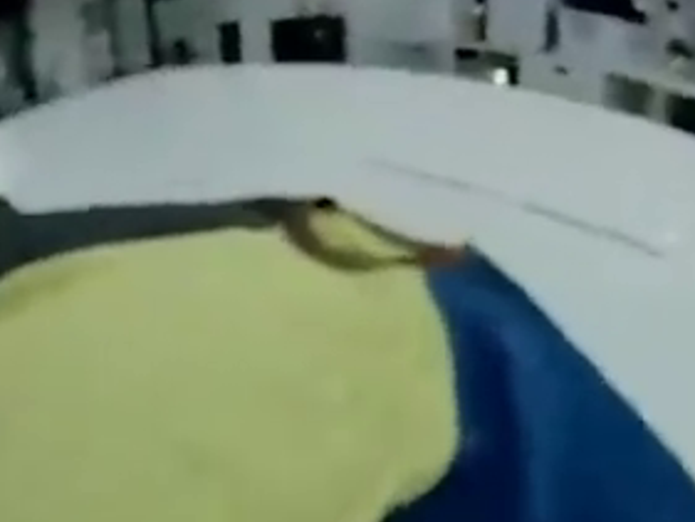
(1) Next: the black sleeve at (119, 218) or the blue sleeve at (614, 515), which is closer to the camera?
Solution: blue sleeve
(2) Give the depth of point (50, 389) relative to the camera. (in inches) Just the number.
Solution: 8.6
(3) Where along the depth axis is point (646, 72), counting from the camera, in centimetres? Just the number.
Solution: 200.0
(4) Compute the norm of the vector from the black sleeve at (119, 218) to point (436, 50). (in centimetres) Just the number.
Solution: 293.8
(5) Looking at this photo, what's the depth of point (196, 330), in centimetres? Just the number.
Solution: 25.2
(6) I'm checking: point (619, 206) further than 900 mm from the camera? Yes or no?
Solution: no
